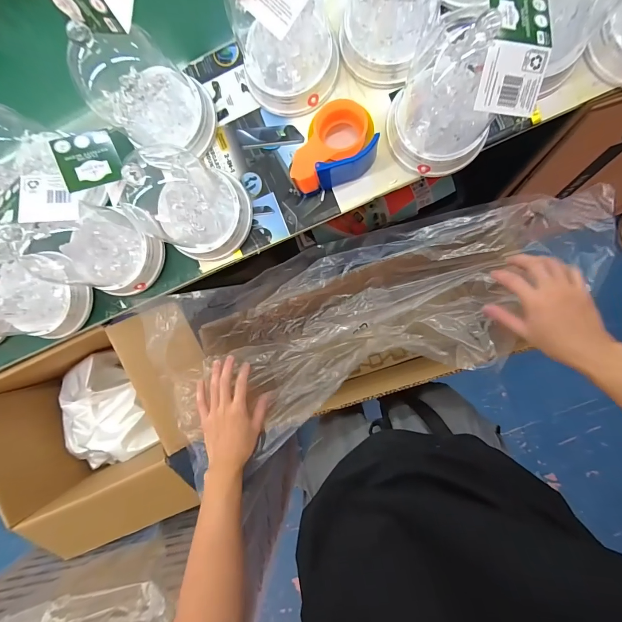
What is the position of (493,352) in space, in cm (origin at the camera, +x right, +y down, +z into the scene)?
(27.6, 6.3, 49.0)

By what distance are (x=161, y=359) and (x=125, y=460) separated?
39.4 centimetres

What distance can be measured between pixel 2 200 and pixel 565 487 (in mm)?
1740

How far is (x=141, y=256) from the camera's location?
1.813 feet

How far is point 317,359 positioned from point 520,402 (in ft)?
3.286

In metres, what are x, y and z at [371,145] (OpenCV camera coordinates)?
(0.087, -0.241, 0.475)

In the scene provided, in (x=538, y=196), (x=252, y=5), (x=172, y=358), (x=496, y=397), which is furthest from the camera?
(x=496, y=397)

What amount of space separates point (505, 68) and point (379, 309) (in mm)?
348

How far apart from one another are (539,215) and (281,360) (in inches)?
18.74

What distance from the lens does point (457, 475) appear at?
0.342 m

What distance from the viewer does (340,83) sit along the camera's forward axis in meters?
0.541

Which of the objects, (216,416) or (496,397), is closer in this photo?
(216,416)

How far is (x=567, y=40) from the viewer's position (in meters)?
0.436

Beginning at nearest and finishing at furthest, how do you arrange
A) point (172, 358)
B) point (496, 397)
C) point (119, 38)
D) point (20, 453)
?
point (119, 38), point (172, 358), point (20, 453), point (496, 397)

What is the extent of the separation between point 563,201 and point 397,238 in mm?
232

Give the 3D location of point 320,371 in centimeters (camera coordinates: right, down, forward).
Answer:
(1.8, 11.0, 59.1)

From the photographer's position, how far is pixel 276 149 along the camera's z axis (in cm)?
56.0

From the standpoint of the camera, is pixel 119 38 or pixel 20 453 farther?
pixel 20 453

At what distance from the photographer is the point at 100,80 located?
1.403ft

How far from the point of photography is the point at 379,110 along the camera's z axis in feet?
1.748

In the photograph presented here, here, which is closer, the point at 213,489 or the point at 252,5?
the point at 252,5

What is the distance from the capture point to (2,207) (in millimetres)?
444

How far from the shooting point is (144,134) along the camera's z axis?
52.5cm
